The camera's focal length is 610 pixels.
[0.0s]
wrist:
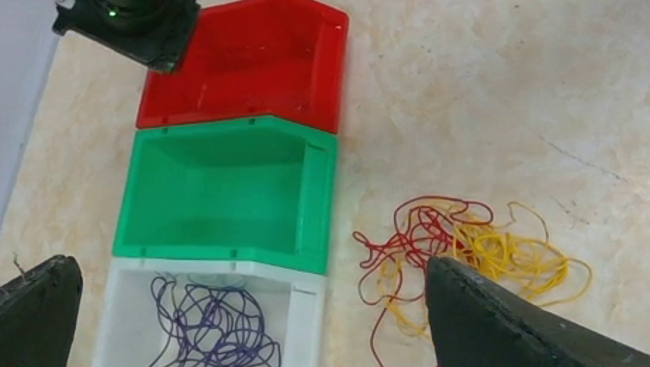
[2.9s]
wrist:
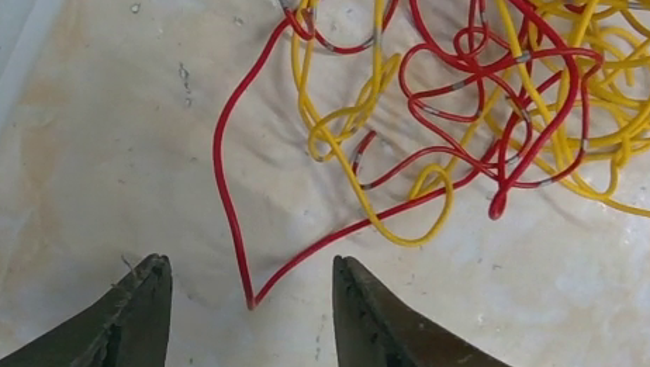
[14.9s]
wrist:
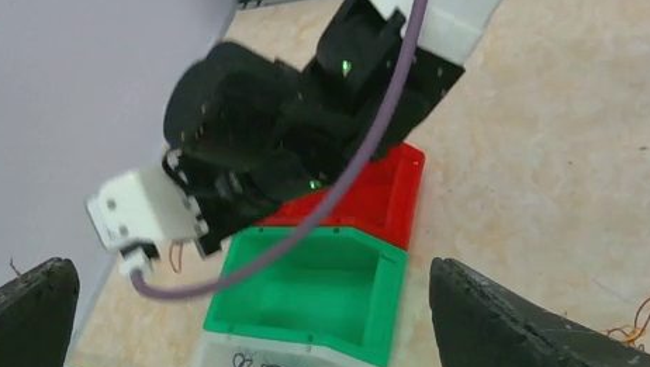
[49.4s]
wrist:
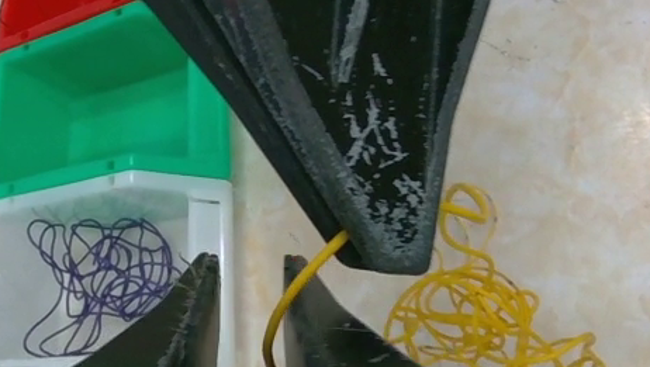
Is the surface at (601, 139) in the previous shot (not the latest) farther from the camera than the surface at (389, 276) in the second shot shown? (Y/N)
Y
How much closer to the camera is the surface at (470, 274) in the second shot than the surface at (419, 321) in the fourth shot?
162 mm
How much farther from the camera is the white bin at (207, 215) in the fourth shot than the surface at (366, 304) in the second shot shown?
272 mm
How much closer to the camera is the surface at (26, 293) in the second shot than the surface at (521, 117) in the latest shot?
222 mm
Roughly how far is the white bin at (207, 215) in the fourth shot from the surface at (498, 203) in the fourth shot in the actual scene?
174 mm
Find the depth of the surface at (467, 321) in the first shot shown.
123 mm
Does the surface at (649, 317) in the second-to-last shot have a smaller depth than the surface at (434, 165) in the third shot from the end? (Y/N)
N
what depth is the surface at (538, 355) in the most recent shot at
328 mm
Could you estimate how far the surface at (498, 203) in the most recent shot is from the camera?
358 mm
